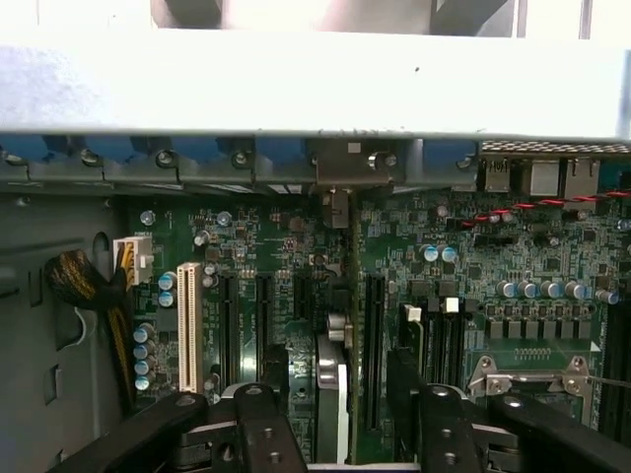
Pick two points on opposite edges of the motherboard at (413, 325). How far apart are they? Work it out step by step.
Physical size ~ 27.3 cm
Edge pixels: (134, 333), (605, 321)
Apparent size = sqrt((605 - 134)**2 + (333 - 321)**2) = 471 px
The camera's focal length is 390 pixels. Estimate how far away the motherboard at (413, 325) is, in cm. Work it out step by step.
Distance from the camera = focal length * physical size / apparent size = 390 * 27.3 / 471 = 22.6 cm
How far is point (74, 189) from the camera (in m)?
0.142
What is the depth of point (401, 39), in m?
0.064
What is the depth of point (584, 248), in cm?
22.4
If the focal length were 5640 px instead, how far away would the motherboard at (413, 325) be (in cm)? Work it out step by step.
Distance from the camera = focal length * physical size / apparent size = 5640 * 27.3 / 471 = 326.9 cm
